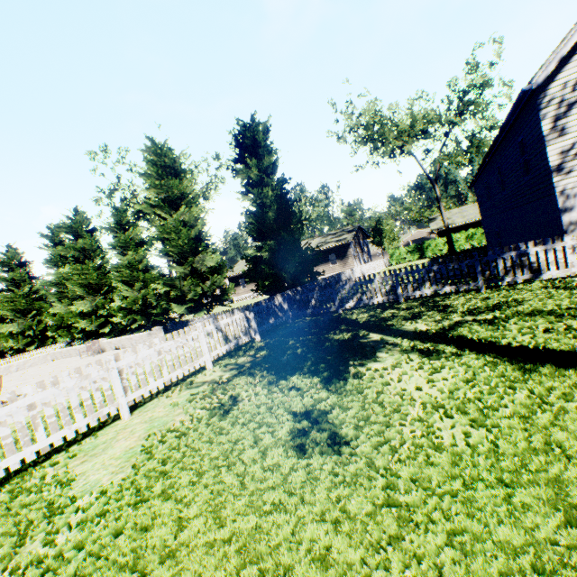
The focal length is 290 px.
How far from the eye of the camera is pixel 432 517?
223 centimetres

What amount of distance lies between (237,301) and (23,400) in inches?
1609

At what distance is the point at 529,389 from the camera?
3568 millimetres

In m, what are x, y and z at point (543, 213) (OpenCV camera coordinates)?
(9.58, -2.83, 10.85)

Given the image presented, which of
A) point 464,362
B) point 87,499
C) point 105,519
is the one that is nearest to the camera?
point 105,519

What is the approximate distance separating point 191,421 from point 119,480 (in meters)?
1.46

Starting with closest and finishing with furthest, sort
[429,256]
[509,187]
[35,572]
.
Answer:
[35,572] < [509,187] < [429,256]

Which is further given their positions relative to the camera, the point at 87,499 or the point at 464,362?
the point at 464,362

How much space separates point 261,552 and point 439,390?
307 cm

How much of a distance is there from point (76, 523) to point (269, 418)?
256 centimetres

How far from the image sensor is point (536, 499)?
220 centimetres

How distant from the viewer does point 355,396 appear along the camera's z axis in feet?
14.9

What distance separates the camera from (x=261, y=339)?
11.1 meters

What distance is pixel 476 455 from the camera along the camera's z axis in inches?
110

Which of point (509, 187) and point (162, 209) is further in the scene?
point (162, 209)

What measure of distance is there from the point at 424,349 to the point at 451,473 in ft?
11.6

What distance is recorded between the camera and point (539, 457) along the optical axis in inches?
99.6

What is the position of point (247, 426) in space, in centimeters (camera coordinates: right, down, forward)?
(-64, 218, 454)

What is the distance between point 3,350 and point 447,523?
48.5 meters

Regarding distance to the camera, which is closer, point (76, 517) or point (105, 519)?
point (105, 519)

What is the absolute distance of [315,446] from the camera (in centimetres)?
355

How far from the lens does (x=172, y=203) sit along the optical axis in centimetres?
2012

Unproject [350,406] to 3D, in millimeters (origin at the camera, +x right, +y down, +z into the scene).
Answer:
(932, 1776, 4355)
